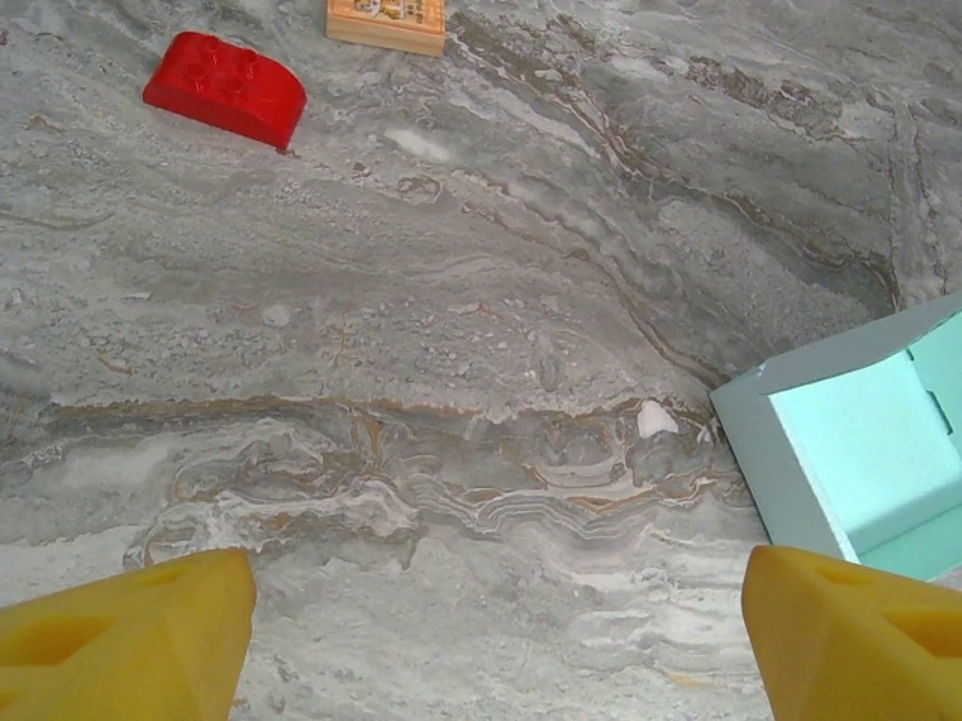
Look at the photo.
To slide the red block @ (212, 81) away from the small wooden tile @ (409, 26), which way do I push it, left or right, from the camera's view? left
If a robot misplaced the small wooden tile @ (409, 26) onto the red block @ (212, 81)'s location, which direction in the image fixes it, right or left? right
